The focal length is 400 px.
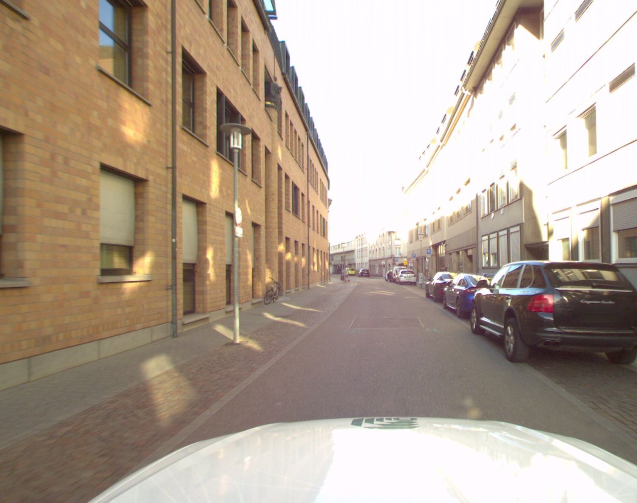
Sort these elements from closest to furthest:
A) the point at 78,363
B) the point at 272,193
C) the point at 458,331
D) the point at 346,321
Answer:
1. the point at 78,363
2. the point at 458,331
3. the point at 346,321
4. the point at 272,193

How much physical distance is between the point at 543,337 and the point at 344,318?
24.8ft

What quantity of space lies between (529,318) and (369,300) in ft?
42.8

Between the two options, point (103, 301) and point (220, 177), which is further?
point (220, 177)

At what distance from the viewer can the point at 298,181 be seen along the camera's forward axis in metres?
28.9

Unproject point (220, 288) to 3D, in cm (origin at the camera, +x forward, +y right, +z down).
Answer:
(1323, -295, 116)

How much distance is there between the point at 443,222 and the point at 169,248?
91.5 feet

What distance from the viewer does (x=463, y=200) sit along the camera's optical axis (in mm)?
25782

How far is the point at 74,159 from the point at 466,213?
22.4 m

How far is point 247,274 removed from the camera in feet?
52.7

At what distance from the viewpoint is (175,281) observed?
1000cm

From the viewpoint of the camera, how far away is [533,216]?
1454 centimetres

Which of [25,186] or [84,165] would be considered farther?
[84,165]

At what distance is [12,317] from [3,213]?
148 cm

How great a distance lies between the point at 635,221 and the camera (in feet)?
25.8

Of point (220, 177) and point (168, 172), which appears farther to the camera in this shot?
point (220, 177)

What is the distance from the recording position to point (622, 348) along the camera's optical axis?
5.48 meters

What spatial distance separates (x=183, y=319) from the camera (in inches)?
431

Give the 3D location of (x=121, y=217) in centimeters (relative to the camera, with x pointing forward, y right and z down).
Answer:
(900, -393, -66)

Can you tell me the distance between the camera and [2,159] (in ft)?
21.1

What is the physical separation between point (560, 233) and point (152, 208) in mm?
11197

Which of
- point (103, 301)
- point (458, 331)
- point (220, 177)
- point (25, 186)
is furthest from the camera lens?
point (220, 177)

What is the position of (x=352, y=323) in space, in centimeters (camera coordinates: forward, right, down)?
(1130, 102, 201)
